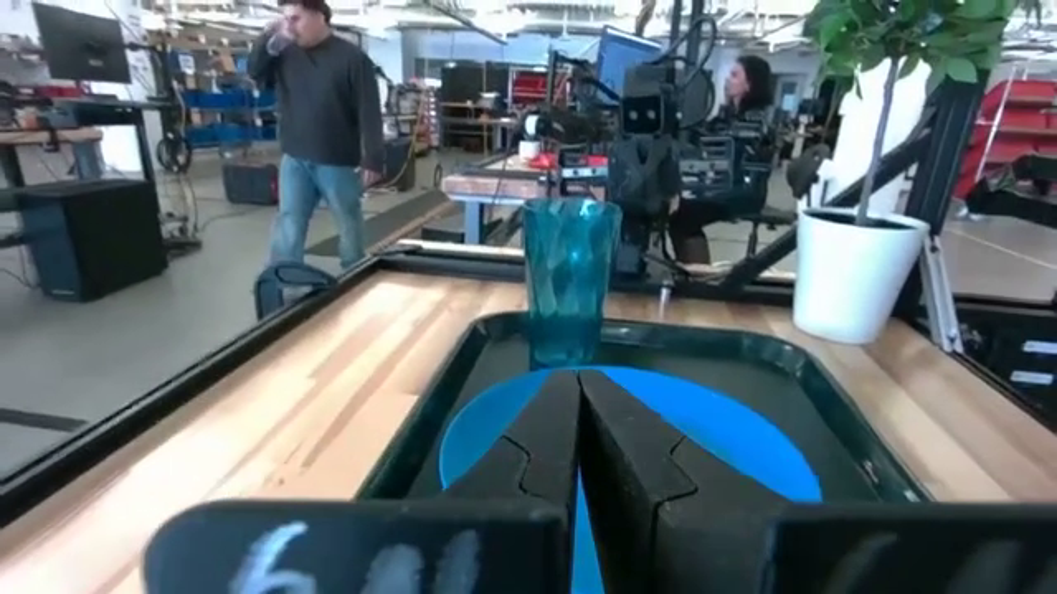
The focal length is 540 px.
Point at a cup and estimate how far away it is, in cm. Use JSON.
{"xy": [570, 223], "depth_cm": 48.1}
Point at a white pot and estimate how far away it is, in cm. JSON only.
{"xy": [856, 261], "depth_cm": 57.9}
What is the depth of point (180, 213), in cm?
407.9
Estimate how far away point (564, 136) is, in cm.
172.1
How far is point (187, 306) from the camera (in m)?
2.774
